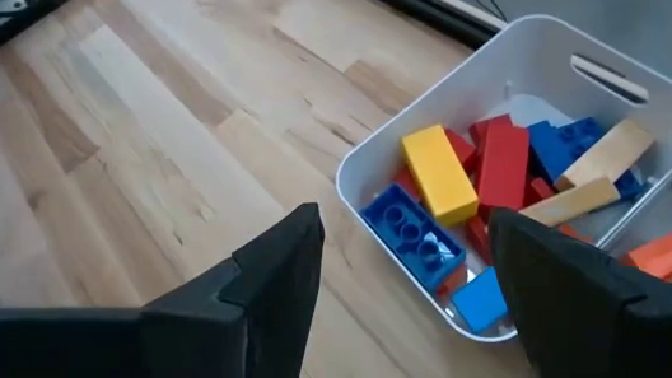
Where does the white tray near (530,47) sit laterally compared with the fingertips? -> It comes to 10.9 cm to the right.
In the direction the gripper is pointing, how far off is the white tray near (530,47)? -> Estimated 22.1 cm.
